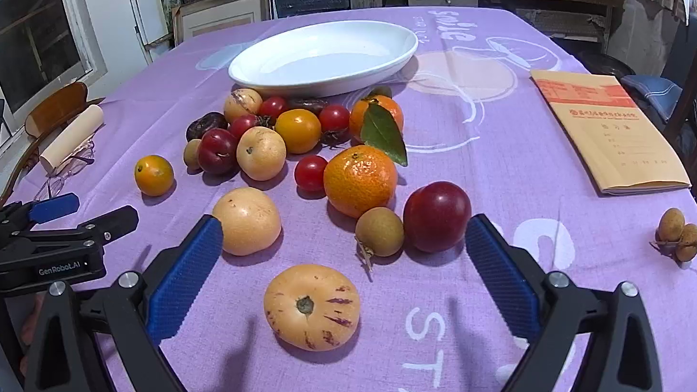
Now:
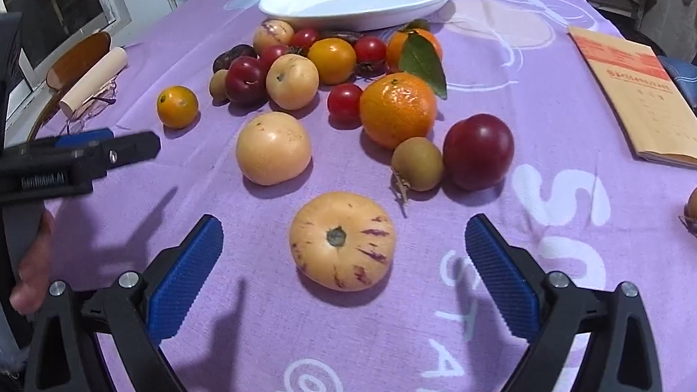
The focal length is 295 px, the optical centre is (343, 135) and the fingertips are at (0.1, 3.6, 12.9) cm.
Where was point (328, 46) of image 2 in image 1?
[294, 118]
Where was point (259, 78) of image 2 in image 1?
[230, 150]
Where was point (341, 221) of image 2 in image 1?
[309, 291]
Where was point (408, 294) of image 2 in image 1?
[376, 350]
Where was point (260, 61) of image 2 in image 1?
[230, 132]
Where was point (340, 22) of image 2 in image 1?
[306, 90]
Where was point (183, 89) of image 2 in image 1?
[159, 158]
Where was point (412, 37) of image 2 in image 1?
[372, 107]
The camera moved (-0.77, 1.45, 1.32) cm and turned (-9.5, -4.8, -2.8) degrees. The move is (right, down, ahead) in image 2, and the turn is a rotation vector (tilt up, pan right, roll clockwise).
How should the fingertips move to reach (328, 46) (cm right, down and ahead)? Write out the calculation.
Same point in image 1: (294, 118)
Lens distortion: too large to triangulate
Estimated depth ≈ 22.7 cm
Right of the camera ≈ -1.2 cm
Down from the camera ≈ -7.1 cm
From the fingertips = (right, down, depth) - fingertips = (-1.2, -7.1, 22.7) - (0.1, 3.6, 12.9) = (-1.3, -10.7, 9.8) cm
Between the fingers? no
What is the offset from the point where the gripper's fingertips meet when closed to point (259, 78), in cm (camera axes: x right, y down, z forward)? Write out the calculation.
Same point in image 1: (230, 150)
Lens distortion: too large to triangulate
Estimated depth ≈ 22.6 cm
Right of the camera ≈ -6.7 cm
Down from the camera ≈ -4.6 cm
From the fingertips = (right, down, depth) - fingertips = (-6.7, -4.6, 22.6) - (0.1, 3.6, 12.9) = (-6.8, -8.2, 9.7) cm
Between the fingers? no
